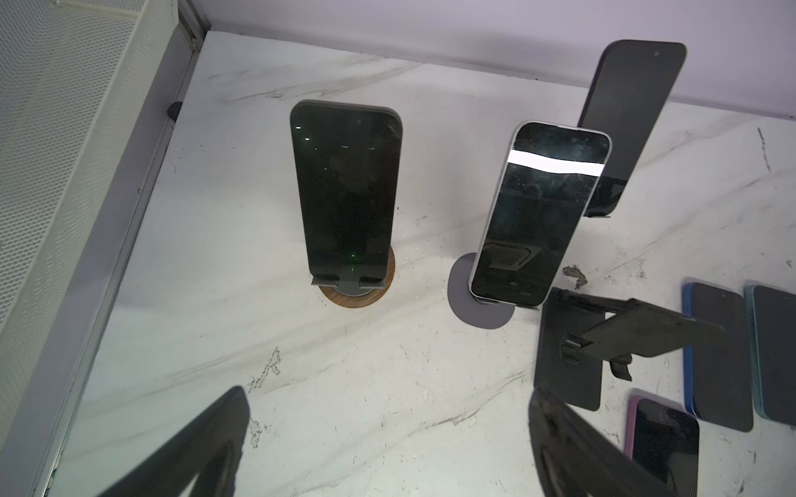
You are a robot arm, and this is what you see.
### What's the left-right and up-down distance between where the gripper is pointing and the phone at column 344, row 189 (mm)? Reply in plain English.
31 mm to the left and 30 mm up in the tool frame.

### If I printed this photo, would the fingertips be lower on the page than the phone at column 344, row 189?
Yes.

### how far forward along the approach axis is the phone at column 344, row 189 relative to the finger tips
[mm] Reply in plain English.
138 mm along the approach axis.

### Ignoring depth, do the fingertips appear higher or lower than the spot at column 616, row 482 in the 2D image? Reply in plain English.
In the 2D image, the fingertips appear higher than the spot at column 616, row 482.

